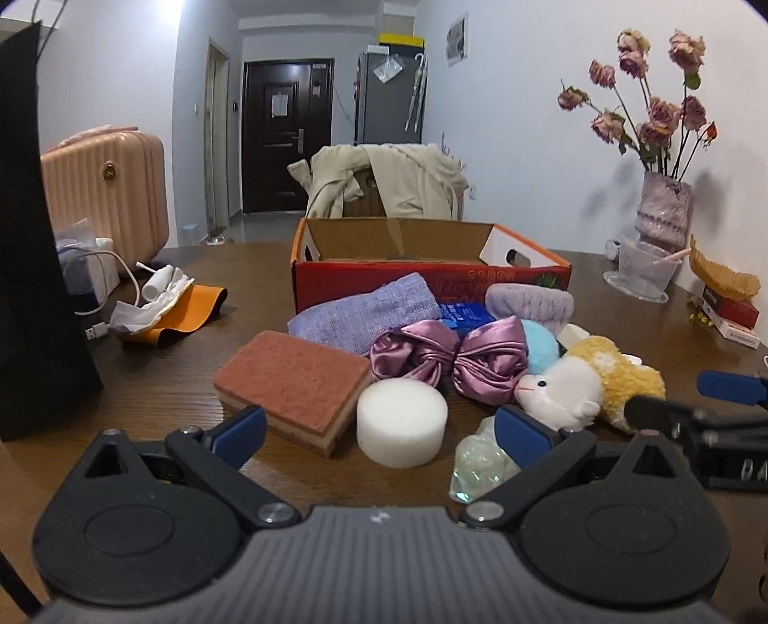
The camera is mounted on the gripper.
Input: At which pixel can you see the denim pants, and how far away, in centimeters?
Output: No denim pants in view, so I can't say.
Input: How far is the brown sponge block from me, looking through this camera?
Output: The brown sponge block sits about 23.2 centimeters away.
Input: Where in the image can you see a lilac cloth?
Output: 360,313
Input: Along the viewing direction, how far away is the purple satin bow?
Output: Somewhere near 27.1 centimeters.
